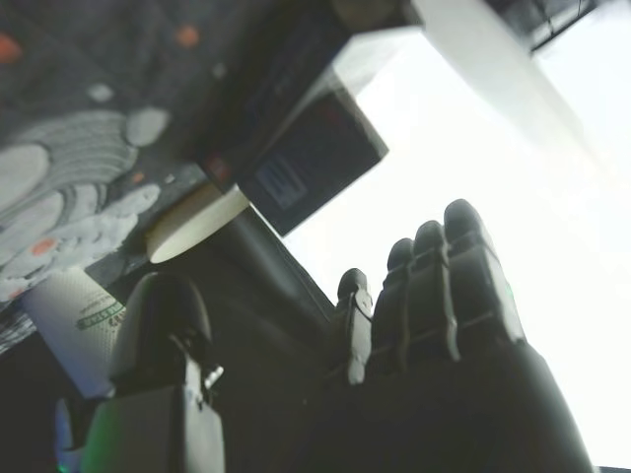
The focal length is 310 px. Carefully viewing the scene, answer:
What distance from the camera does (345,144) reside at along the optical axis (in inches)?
7.74

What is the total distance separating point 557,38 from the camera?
0.806 ft

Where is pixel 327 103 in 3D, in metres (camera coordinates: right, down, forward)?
(-0.005, -0.083, 0.189)

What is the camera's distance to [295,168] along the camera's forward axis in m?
0.212

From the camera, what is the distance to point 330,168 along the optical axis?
0.206 meters

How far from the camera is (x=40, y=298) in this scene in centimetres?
23.3

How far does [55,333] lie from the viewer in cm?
23.3

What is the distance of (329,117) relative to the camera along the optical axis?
0.629 ft

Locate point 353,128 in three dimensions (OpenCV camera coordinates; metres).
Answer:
(0.011, -0.069, 0.191)

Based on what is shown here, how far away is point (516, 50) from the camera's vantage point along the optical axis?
0.770 ft

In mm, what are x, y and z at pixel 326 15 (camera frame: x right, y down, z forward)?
(-4, -98, 132)

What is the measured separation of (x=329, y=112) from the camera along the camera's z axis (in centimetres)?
19.1
